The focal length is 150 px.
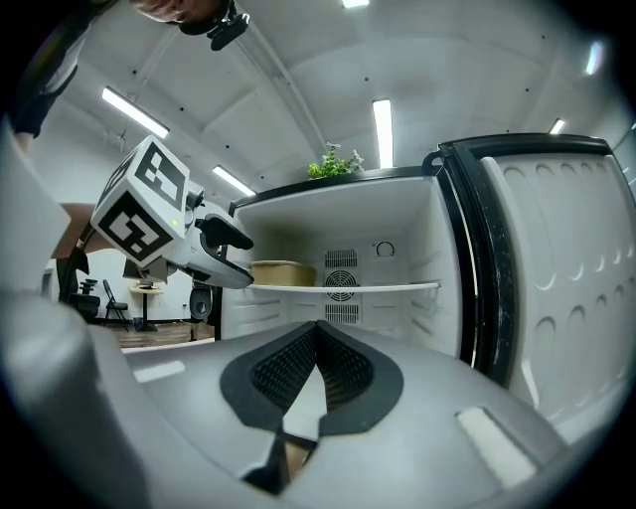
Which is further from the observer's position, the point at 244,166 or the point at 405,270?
the point at 244,166

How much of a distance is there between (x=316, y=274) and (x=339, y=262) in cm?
7.1

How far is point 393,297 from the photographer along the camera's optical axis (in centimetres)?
33.5

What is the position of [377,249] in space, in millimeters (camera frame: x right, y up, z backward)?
(154, 4, -379)

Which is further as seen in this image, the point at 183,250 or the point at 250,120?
the point at 250,120

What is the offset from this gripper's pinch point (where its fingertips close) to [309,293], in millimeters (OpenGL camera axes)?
(-18, -67, -301)

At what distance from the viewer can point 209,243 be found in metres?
0.20

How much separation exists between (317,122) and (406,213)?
2.78 metres

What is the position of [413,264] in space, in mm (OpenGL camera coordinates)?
(208, -31, -295)

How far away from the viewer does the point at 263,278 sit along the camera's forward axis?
10.93 inches

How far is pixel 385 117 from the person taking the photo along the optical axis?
1.29 meters

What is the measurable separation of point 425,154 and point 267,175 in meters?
3.59

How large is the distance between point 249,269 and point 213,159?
142.53 inches

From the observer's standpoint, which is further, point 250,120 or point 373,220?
point 250,120

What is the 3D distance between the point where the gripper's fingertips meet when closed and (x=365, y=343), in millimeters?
46

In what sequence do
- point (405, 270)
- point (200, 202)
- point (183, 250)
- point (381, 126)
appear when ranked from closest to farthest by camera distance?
point (183, 250)
point (200, 202)
point (405, 270)
point (381, 126)

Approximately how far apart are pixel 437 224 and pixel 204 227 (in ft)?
1.06

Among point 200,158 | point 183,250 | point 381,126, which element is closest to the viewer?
point 183,250

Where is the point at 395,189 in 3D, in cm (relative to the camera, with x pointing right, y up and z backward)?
(12.1, 9.7, -21.3)

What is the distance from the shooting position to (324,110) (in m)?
1.88

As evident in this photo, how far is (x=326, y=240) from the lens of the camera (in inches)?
16.45

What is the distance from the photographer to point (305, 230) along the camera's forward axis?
0.37m

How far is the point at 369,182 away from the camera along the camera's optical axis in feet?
0.70

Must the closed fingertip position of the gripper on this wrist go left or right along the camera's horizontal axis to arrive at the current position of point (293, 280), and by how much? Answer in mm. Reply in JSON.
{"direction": "left", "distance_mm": 39}

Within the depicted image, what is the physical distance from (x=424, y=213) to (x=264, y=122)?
2893 millimetres

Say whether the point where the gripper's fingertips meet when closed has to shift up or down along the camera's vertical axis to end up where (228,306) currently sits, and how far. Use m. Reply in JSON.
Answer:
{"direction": "down", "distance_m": 0.052}

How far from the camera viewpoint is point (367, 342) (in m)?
0.08
